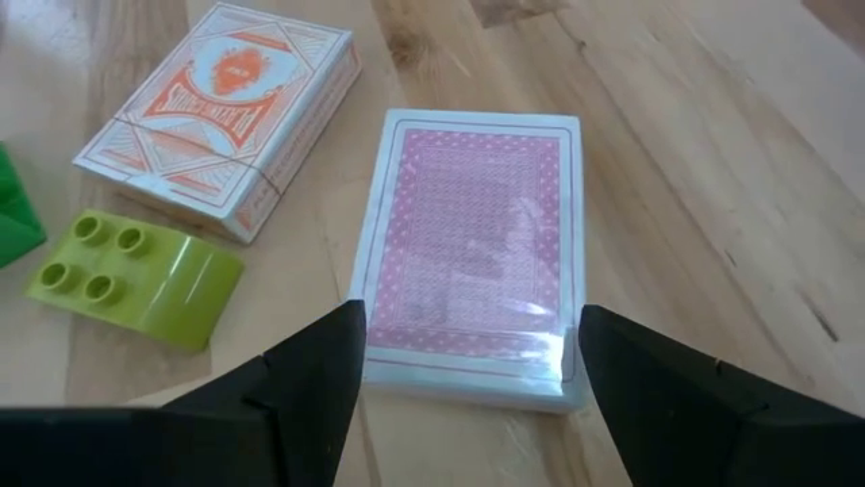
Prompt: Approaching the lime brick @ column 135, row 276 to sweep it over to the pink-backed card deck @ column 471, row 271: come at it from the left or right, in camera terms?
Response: left

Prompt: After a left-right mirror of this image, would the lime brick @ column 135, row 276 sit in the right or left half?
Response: right

